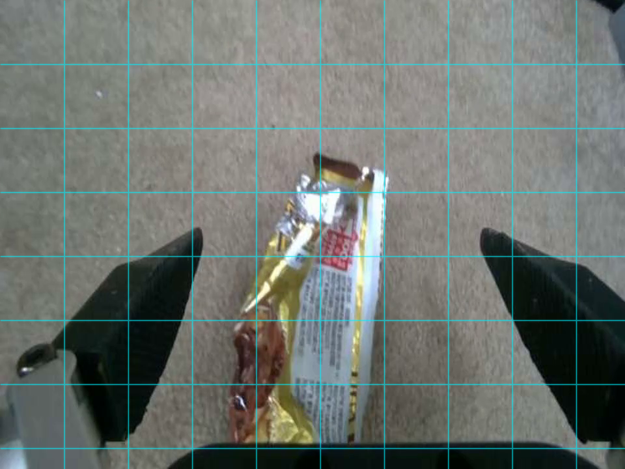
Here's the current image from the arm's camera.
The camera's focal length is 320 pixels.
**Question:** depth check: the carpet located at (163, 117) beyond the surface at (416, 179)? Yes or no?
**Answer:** No

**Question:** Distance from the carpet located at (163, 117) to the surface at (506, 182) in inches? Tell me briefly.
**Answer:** Just about 8.2 inches.

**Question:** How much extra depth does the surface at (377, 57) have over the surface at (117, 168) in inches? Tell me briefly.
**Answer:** Around 2.8 inches deeper.

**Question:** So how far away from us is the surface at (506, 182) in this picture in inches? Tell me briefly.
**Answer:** That's 8.2 inches.

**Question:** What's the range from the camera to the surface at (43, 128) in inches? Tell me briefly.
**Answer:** I'd say 5.7 inches.

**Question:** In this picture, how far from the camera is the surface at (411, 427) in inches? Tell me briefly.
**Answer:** The depth is 5.6 inches.

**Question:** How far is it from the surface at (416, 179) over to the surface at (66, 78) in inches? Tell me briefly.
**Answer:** 7.4 inches

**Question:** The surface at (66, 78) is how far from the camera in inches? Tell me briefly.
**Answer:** Maybe 6.1 inches.

